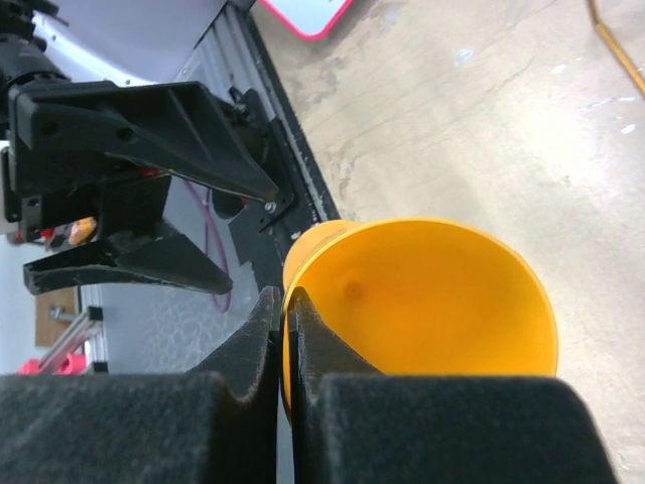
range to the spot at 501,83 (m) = 0.375
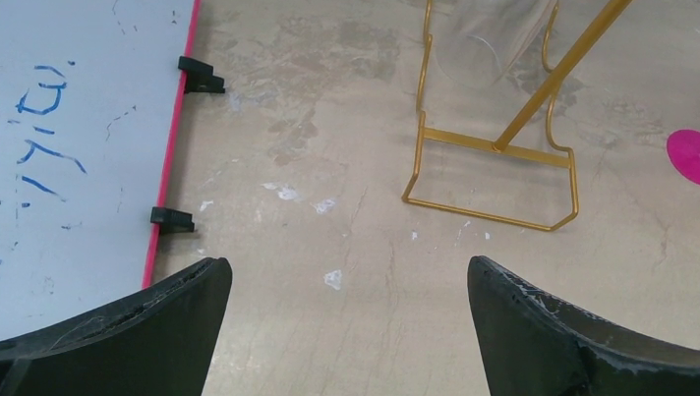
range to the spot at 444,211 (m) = 0.404
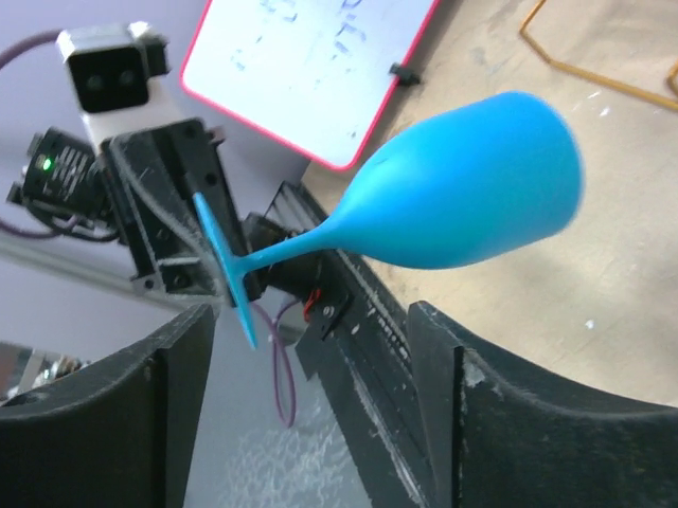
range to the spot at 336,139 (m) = 0.618
